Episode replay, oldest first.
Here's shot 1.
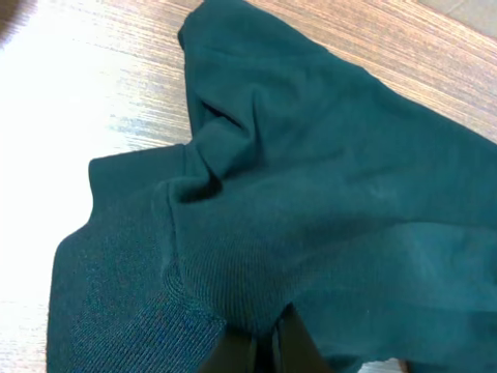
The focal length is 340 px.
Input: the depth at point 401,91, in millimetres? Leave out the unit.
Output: 356
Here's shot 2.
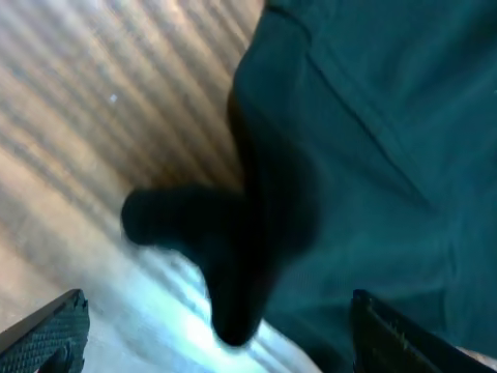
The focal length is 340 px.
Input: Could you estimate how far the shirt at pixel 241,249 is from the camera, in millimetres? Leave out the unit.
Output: 126
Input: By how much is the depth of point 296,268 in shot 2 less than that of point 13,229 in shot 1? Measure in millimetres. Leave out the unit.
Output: 120
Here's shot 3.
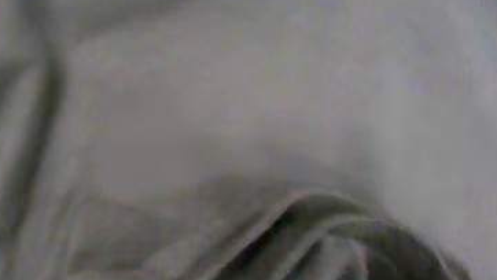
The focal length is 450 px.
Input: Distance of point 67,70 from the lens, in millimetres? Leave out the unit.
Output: 148
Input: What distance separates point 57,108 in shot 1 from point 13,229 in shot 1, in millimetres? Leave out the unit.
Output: 98
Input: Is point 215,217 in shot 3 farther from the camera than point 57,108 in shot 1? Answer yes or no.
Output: no
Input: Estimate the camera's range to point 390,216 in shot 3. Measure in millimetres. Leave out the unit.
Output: 182
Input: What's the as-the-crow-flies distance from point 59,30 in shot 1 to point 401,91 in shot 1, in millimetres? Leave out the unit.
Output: 330
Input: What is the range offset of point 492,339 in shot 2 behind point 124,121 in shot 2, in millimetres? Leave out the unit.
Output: 111
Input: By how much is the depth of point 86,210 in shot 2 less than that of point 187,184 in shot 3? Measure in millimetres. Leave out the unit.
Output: 50
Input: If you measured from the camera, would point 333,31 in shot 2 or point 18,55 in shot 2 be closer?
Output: point 18,55 in shot 2
